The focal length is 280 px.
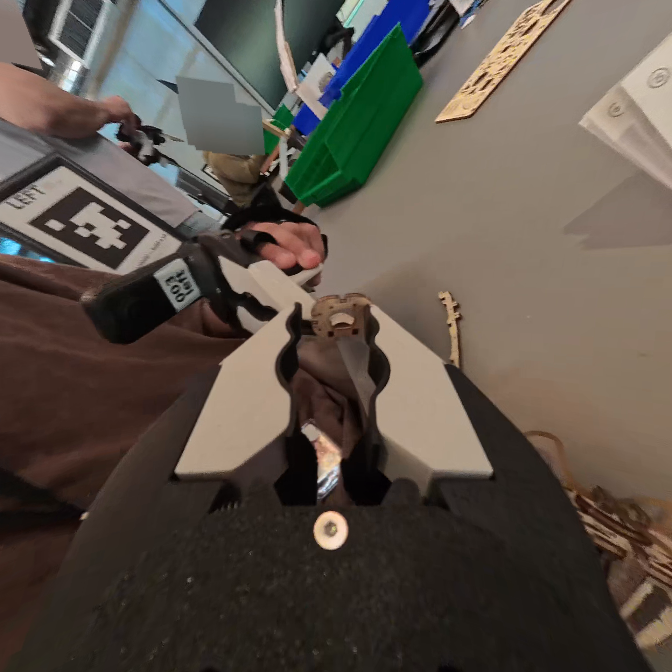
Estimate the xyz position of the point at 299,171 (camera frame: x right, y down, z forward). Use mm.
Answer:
(-87, -390, 667)

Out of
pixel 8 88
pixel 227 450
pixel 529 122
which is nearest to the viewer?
pixel 227 450

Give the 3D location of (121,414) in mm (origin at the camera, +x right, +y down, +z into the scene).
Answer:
(-190, 70, 249)

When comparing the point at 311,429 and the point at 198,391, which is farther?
the point at 311,429

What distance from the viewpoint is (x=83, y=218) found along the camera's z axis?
60.0 centimetres

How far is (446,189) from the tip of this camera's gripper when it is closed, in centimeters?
26.6

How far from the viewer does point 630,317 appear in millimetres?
144

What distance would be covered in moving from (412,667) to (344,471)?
206mm

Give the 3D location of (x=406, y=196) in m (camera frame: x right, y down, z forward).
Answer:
(0.098, -0.194, 0.391)

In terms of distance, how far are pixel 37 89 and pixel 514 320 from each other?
40.81 inches

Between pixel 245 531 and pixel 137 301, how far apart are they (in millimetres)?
222

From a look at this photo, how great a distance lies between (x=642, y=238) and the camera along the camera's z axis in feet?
0.51

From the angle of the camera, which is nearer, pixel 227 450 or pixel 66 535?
pixel 227 450

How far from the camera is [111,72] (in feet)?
12.21

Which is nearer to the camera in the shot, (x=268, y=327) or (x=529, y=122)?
(x=268, y=327)

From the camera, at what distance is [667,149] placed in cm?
12.4

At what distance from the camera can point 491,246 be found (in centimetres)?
23.4

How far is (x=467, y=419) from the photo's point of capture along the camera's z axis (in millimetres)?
75

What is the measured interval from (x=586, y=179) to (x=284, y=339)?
0.24m

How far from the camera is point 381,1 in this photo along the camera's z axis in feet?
12.28

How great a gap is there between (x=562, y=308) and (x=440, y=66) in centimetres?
62.8

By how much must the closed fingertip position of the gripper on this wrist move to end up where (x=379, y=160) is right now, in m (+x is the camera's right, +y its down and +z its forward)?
(0.084, -0.324, 0.392)

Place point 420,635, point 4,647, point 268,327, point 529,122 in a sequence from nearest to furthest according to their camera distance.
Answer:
1. point 420,635
2. point 268,327
3. point 4,647
4. point 529,122

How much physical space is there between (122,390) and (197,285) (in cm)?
11.8

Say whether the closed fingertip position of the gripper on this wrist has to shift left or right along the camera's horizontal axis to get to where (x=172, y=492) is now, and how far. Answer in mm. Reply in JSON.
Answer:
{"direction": "left", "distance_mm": 34}

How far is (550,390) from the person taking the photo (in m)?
0.15

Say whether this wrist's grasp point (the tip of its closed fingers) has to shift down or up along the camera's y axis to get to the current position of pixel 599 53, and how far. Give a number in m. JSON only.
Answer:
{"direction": "up", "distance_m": 0.234}
